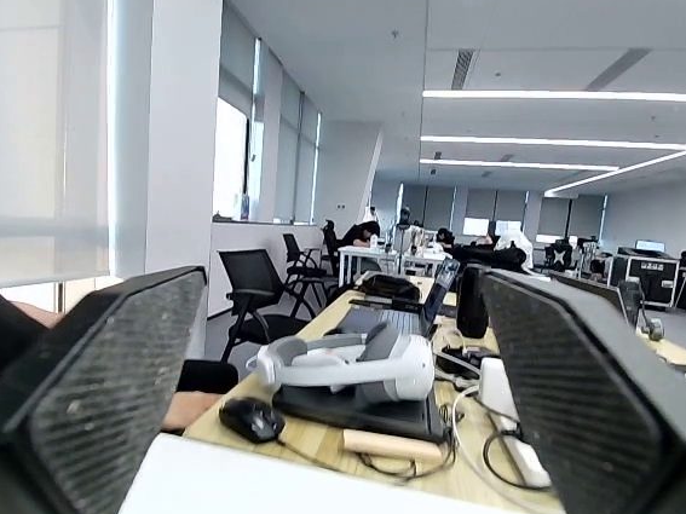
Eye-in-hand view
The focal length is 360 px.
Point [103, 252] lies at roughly 136.1 cm from the camera.
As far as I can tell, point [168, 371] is 7.8 cm from the camera.
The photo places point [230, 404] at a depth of 56.6 cm.
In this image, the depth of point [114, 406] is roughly 6.1 cm.
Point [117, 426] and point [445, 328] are 123.7 cm apart.
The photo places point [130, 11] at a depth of 124.7 cm.
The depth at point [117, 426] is 6.2 cm.
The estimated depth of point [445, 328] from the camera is 121.8 cm.
